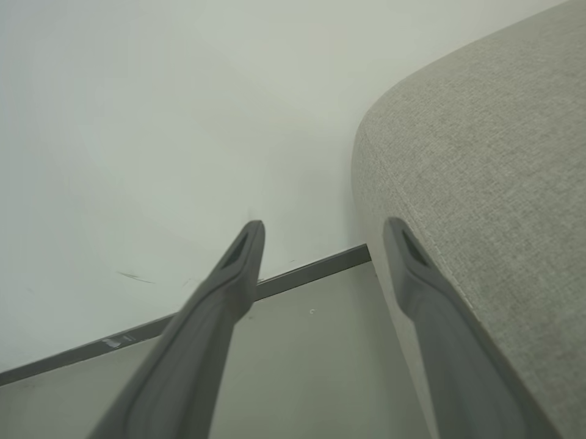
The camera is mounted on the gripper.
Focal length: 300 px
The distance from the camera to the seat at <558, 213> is 10.8 centimetres.
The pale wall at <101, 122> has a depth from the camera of 36.2 centimetres.
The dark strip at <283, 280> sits 57.5 centimetres from the camera.
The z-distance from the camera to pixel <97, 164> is 40.0 centimetres.
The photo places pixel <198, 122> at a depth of 36.7 centimetres.
